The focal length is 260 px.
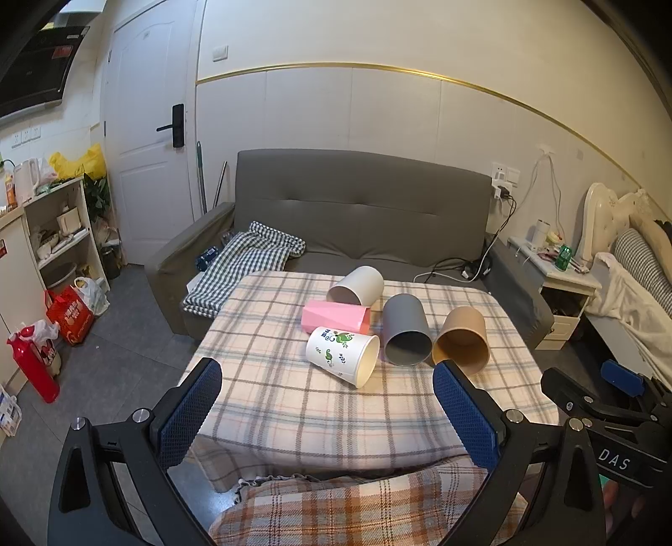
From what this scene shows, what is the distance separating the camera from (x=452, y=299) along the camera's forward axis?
0.519 metres

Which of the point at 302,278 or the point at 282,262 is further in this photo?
the point at 282,262

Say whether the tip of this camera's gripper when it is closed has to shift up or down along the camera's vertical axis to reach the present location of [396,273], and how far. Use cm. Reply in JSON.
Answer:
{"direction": "up", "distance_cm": 9.2}

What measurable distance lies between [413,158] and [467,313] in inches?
36.25

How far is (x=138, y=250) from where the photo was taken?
5.059ft

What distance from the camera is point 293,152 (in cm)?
100.4

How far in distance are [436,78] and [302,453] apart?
52.49 inches

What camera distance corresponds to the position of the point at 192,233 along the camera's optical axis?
0.921 meters

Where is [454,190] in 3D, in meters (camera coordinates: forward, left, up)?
(0.949, -0.543, 0.416)

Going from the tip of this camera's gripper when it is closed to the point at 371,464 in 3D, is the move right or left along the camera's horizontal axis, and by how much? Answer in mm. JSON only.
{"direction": "right", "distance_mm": 50}

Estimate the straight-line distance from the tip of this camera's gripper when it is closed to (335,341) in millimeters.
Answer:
193

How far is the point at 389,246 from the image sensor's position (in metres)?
1.084

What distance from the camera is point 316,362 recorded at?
333mm

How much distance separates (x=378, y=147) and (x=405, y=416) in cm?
108.1

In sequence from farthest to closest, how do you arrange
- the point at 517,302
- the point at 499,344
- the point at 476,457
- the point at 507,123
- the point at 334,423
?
the point at 507,123 > the point at 517,302 > the point at 499,344 > the point at 334,423 > the point at 476,457

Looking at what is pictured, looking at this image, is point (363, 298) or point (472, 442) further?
point (363, 298)

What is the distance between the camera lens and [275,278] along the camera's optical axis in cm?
55.3

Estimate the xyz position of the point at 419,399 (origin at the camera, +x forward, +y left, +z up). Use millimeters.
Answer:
(309, -125, -151)

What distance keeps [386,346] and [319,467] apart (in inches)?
7.50

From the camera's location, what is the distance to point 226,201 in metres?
1.218

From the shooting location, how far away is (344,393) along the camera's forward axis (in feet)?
1.050

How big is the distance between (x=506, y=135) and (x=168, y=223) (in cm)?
196.1

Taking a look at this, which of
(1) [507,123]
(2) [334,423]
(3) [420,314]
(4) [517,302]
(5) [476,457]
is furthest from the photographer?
(1) [507,123]

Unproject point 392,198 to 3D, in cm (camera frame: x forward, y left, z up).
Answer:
(100.9, -27.2, 37.2)

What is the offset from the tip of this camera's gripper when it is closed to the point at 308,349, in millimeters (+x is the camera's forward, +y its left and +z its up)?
(205, 24, -47)

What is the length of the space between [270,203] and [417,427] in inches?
41.36

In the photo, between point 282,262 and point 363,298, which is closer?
point 363,298
